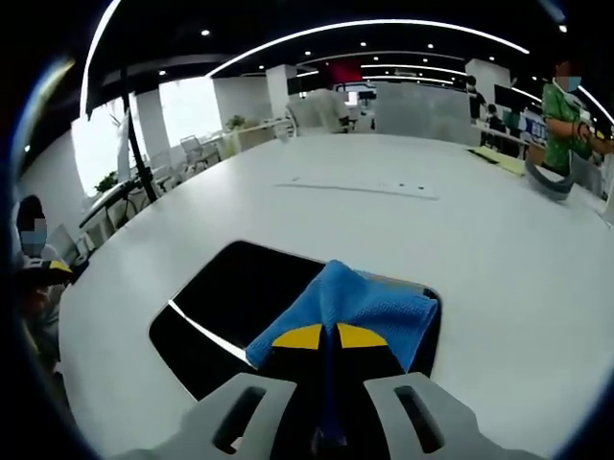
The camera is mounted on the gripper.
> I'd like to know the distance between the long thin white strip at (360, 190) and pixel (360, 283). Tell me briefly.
21.1 cm
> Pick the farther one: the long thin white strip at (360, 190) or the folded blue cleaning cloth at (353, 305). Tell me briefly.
Probably the long thin white strip.
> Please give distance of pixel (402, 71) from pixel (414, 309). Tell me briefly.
Roughly 725.4 cm.
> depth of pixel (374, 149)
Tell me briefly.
Close to 53.2 cm.
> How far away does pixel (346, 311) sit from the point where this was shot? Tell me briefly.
11.9 cm, roughly.
